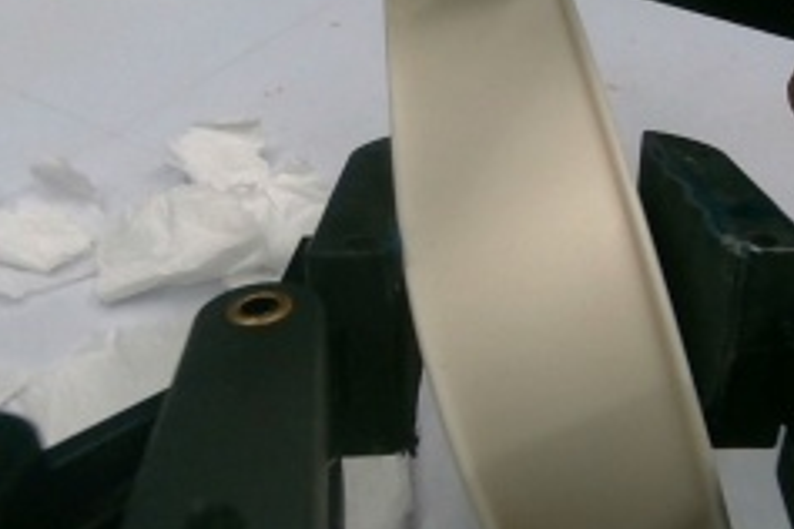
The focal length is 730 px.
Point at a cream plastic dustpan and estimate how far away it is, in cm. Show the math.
Position in the image: (547, 339)
Edges: (405, 240), (627, 177)
Size in pixels = √((627 - 405)² + (240 - 177)²) = 231 px
Actual size ≈ 2.7 cm
Distance = focal length · actual size / size in pixels = 730 · 2.7 / 231 = 8.5 cm
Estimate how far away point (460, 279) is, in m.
0.083
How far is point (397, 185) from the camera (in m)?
0.091
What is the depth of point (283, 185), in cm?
28.8
